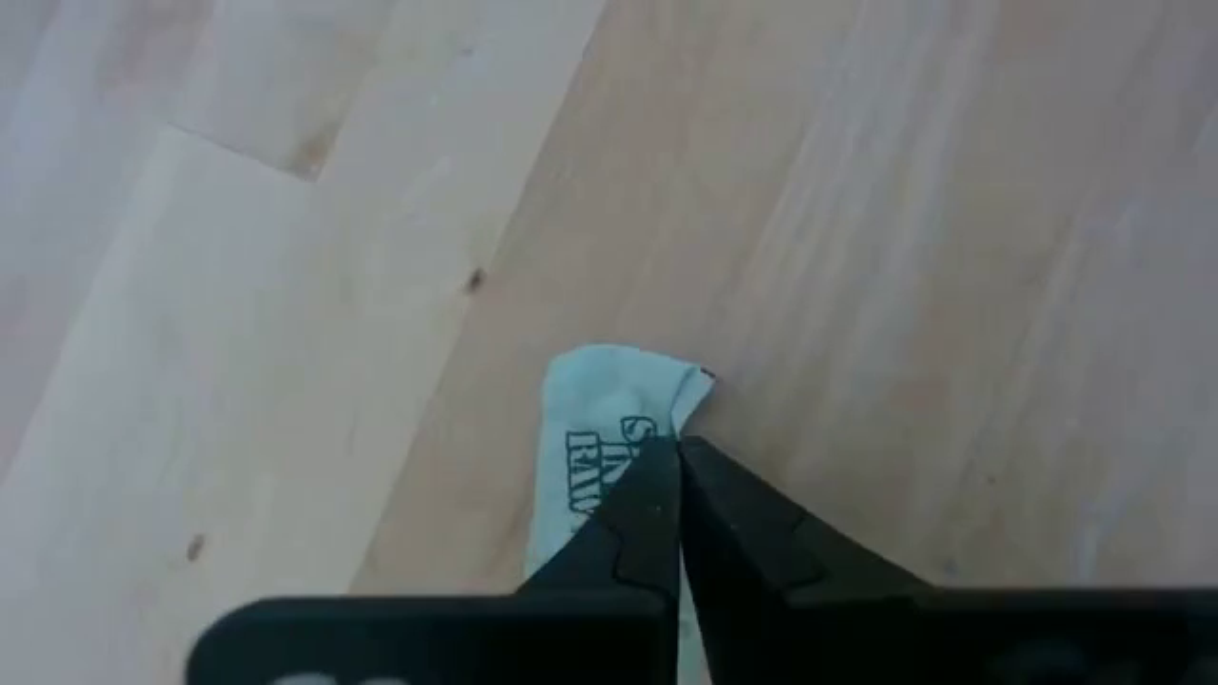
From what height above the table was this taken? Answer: approx. 0.109 m
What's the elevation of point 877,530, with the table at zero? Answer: approx. 0.000 m
